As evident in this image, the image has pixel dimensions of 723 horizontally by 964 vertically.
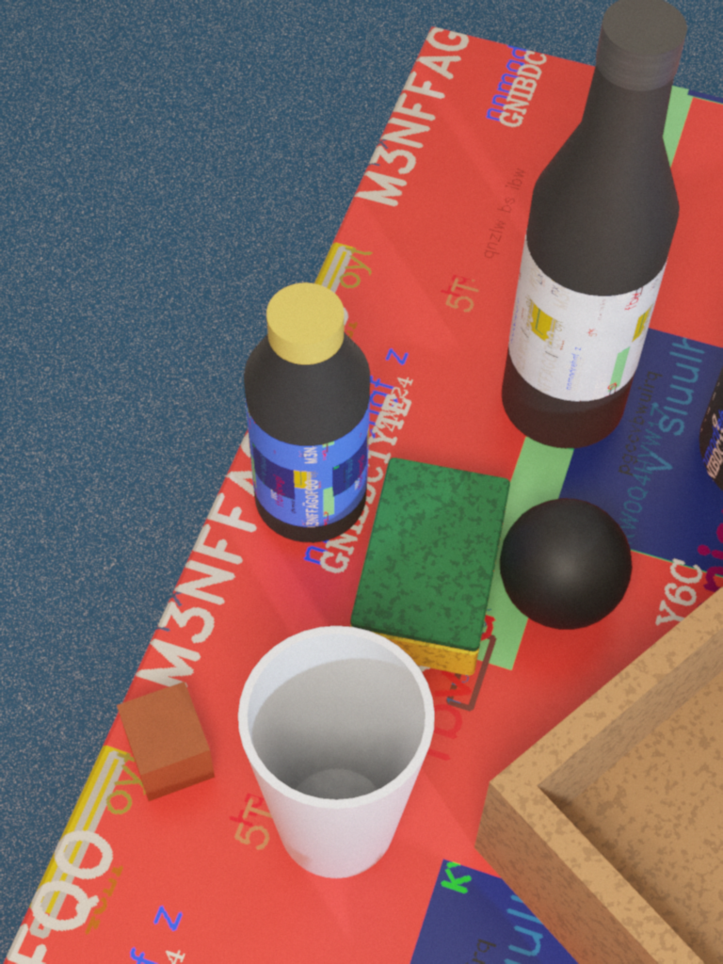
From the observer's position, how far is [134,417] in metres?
1.567

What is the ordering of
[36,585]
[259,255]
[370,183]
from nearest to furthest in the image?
[370,183] < [36,585] < [259,255]

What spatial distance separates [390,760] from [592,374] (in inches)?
7.65

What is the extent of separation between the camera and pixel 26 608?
4.762ft

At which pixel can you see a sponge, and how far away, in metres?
(432,562), 0.657 metres

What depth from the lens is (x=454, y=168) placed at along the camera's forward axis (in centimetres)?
81.7

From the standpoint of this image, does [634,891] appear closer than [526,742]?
Yes

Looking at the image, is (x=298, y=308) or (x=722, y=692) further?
(x=722, y=692)

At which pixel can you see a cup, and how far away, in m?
(336,744), 0.618 m

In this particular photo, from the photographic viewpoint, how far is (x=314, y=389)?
1.991ft

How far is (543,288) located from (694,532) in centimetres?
14.3

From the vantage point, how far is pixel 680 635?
0.591 m

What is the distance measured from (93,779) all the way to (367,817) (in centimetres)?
15.2

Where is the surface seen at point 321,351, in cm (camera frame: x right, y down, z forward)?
(-1.5, -5.0, 59.3)

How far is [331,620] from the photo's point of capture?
26.61 inches

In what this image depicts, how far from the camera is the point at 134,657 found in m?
1.426

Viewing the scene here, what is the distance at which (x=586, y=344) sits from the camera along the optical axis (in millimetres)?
655

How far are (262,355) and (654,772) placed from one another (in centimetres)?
23.7

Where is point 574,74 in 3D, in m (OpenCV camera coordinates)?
(0.119, -0.227, 0.855)
